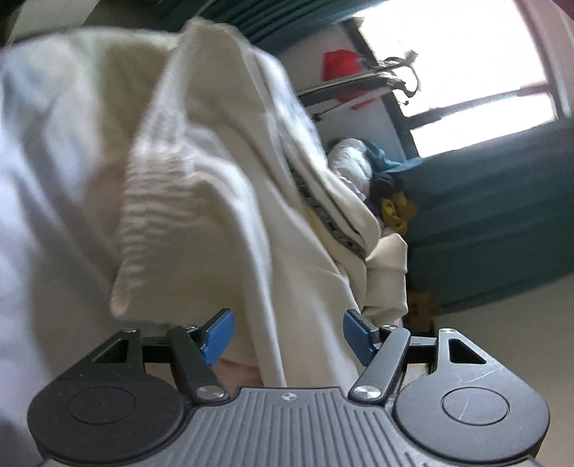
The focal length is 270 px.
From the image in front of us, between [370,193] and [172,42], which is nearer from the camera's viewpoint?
[172,42]

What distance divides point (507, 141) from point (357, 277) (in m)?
1.606

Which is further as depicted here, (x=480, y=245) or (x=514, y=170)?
(x=480, y=245)

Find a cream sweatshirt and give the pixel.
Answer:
(222, 187)

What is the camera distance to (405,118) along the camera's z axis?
1.471 meters

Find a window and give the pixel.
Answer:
(466, 65)

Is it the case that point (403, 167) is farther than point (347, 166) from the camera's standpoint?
Yes

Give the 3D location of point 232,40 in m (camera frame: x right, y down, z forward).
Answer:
(-0.064, -0.239, 0.239)

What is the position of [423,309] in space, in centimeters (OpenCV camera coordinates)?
(99.0, 43.5, 177.3)

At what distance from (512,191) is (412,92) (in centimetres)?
107.6

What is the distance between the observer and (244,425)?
4.8 cm

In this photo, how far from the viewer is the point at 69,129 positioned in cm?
12.8

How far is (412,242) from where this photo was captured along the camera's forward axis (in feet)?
5.840

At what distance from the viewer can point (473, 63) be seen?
1137mm

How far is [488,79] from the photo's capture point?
1.158 m

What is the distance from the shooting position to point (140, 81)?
208 mm

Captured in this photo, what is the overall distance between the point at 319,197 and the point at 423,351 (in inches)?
10.54

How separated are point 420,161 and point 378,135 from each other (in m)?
0.302

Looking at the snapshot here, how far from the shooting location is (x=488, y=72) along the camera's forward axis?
1.127 metres

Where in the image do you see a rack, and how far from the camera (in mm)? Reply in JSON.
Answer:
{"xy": [351, 85], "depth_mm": 754}

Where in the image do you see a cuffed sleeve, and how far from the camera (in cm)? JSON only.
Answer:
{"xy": [389, 266], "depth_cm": 40.8}
